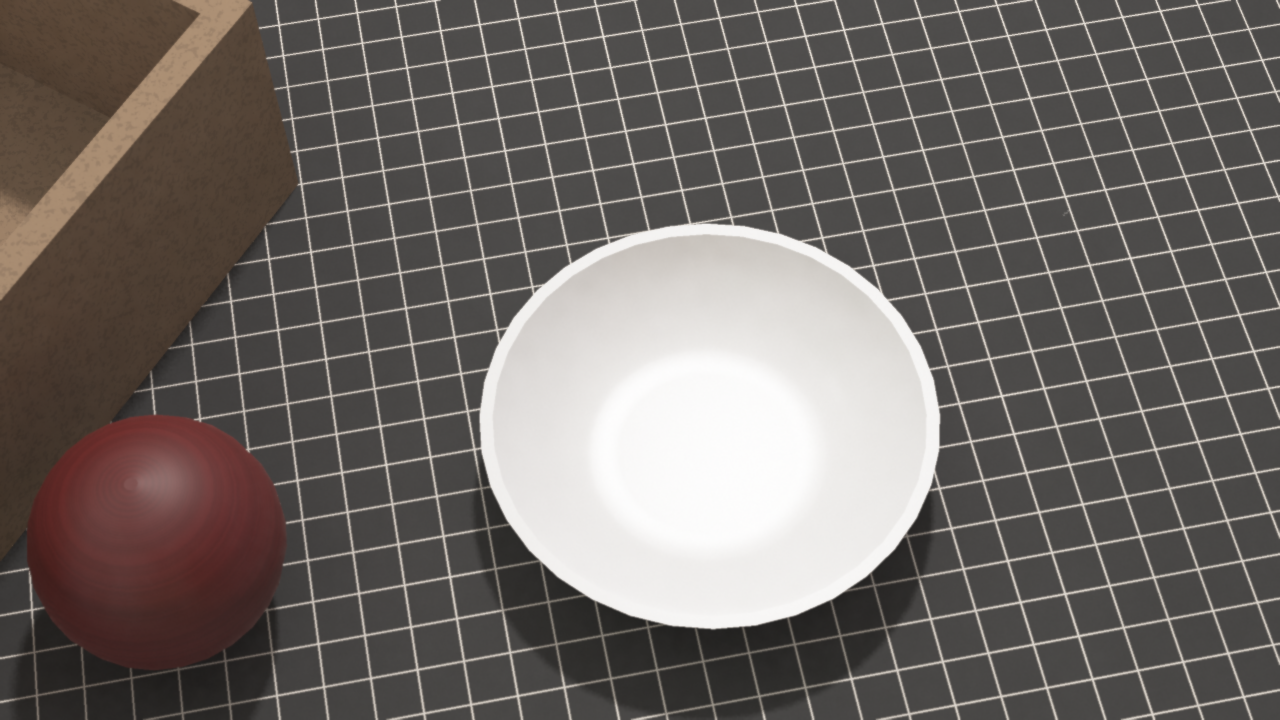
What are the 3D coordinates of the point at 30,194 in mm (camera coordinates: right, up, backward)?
(-162, 44, -570)

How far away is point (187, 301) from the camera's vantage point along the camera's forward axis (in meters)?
0.548

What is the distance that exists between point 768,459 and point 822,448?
0.014 m

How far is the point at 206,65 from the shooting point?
504 millimetres

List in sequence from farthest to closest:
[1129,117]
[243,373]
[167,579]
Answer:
[1129,117] > [243,373] > [167,579]

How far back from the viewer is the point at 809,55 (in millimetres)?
595

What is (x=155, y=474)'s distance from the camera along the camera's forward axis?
46.7cm

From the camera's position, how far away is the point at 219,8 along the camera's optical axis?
509mm

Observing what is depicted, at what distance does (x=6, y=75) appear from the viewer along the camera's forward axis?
59.0 cm

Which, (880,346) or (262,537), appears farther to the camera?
(880,346)

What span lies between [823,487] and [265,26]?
210mm

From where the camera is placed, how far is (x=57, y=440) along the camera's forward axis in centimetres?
51.9

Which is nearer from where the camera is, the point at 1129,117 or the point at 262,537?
the point at 262,537

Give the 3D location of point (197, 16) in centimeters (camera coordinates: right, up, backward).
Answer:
(-10.5, 8.2, -51.1)

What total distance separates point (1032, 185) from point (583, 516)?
15.5 cm

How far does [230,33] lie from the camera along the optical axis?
19.97 inches

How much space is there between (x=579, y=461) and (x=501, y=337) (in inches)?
1.73
